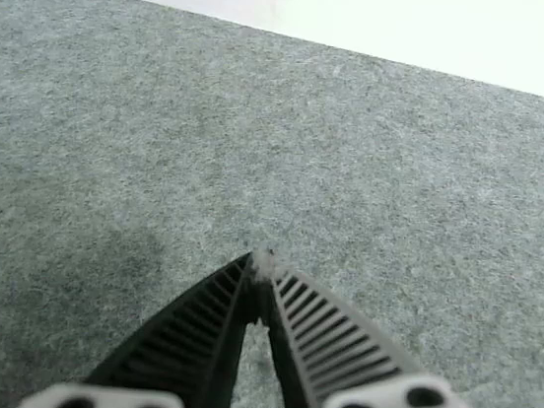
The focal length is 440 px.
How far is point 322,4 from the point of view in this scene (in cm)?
32.7

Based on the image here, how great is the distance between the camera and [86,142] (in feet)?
0.895

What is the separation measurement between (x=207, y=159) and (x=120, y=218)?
0.204 ft

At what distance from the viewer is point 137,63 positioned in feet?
1.046

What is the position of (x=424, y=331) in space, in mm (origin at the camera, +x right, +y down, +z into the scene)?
(75, 63, 220)

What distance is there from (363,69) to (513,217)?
152mm

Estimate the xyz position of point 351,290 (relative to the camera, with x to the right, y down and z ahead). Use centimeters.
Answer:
(4.1, 4.4, 22.9)

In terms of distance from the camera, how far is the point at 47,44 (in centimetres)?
32.3

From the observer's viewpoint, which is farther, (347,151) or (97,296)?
(347,151)

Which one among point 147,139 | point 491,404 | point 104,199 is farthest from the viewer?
point 147,139

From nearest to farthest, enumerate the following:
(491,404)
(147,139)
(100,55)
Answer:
1. (491,404)
2. (147,139)
3. (100,55)

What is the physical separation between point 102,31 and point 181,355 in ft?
1.040

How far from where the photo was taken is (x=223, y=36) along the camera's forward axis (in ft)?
1.132

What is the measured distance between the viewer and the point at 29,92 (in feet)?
0.963

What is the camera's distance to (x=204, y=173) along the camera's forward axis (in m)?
0.266

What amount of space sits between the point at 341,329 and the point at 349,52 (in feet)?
0.978

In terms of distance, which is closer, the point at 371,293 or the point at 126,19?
the point at 371,293

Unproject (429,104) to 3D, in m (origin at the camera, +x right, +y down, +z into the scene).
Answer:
(0.115, -0.072, 0.320)

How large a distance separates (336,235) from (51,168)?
167mm

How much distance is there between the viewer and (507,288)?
0.238 m

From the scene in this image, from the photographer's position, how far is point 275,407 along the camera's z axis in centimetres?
19.4

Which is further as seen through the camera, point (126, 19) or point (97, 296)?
point (126, 19)

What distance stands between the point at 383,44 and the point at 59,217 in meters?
0.257
